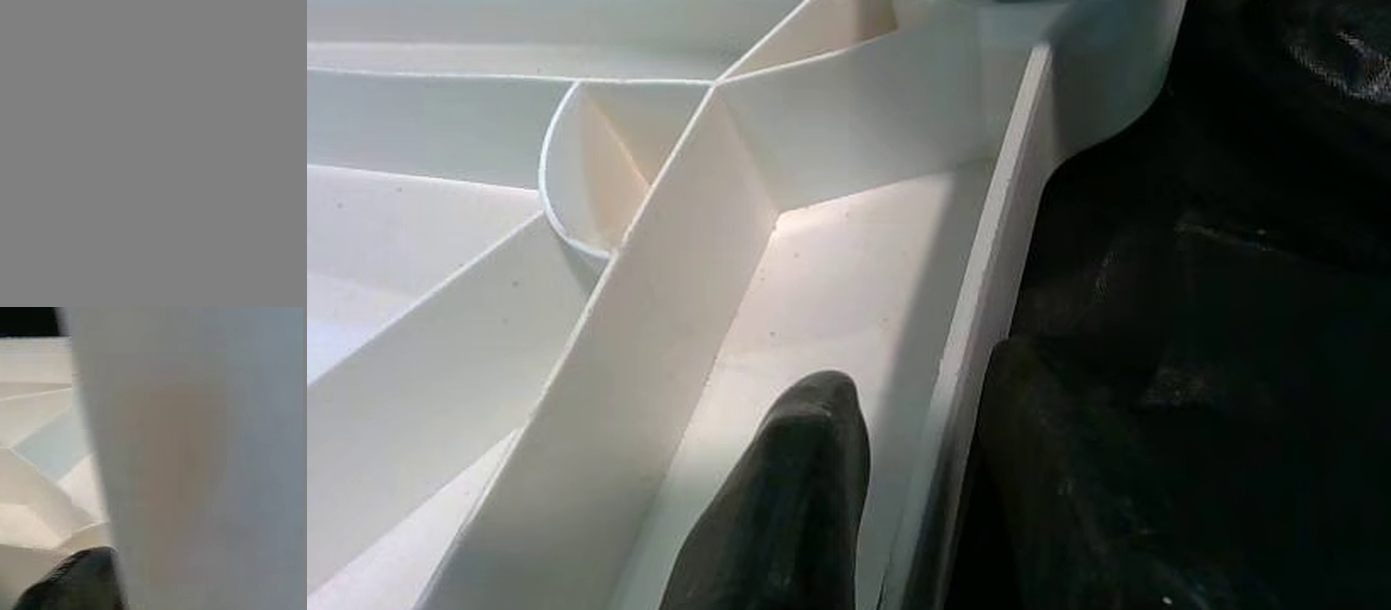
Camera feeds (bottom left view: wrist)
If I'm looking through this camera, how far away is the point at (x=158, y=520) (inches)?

2.5 in

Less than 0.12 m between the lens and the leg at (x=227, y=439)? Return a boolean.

true

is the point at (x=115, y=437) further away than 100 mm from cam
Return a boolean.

false

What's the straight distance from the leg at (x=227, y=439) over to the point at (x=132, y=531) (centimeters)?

2.0 cm

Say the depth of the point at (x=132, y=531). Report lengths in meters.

0.068 m

